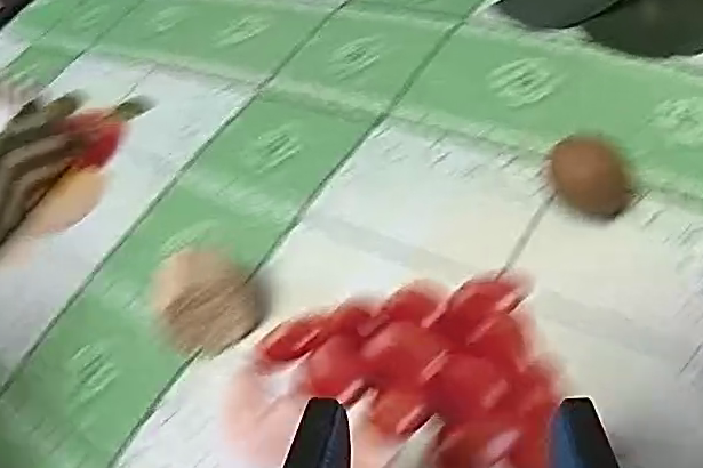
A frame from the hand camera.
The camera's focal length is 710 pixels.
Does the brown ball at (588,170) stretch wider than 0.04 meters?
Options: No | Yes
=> No
